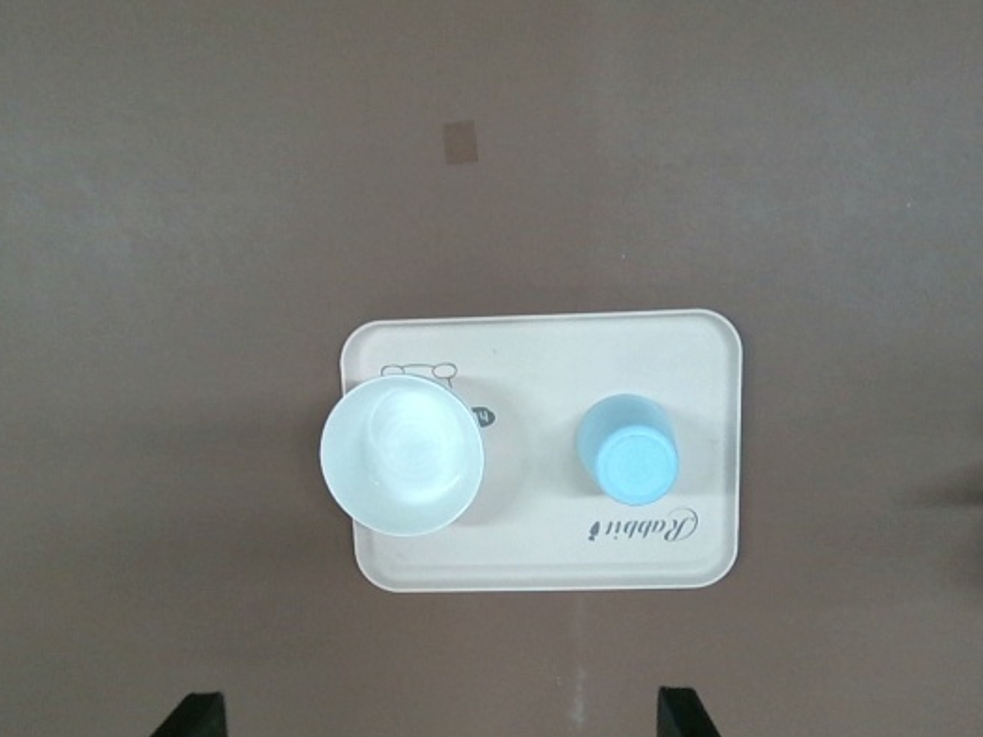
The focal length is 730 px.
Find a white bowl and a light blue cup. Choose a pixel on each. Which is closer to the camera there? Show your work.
White bowl: pixel (400, 449), depth ≈ 56.2 cm
Light blue cup: pixel (625, 434), depth ≈ 45.3 cm
Compare the depths: 45.3 < 56.2
Closer to the camera: light blue cup
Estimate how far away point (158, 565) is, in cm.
61.3
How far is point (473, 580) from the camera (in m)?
0.596
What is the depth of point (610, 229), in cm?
54.0
